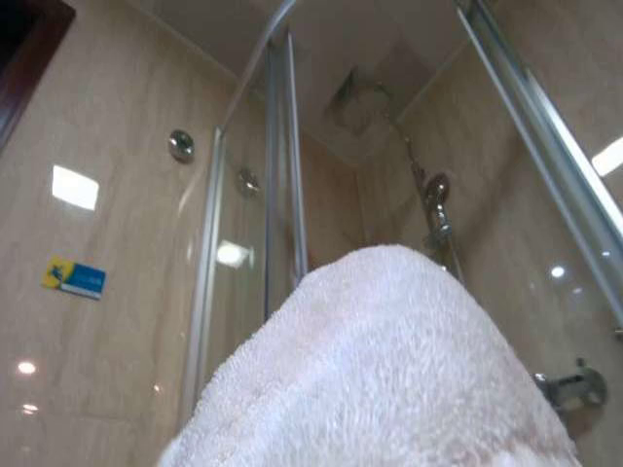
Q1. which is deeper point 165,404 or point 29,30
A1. point 29,30

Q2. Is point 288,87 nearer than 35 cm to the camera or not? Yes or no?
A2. no

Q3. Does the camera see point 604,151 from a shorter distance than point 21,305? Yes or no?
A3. no

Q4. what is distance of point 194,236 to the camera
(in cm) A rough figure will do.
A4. about 103 cm

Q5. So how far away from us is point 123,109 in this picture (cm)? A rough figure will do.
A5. about 106 cm

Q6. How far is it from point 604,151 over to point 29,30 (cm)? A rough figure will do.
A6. about 175 cm

